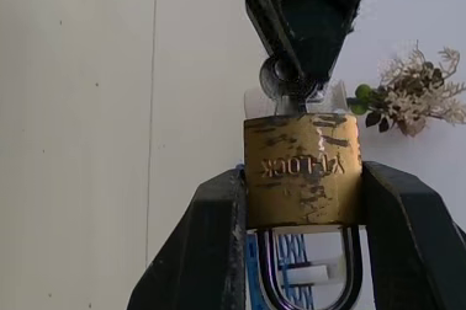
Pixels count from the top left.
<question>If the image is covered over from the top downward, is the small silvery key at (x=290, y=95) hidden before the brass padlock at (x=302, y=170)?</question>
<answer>Yes.</answer>
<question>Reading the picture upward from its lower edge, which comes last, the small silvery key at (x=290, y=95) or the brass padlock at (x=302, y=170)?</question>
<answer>The small silvery key.</answer>
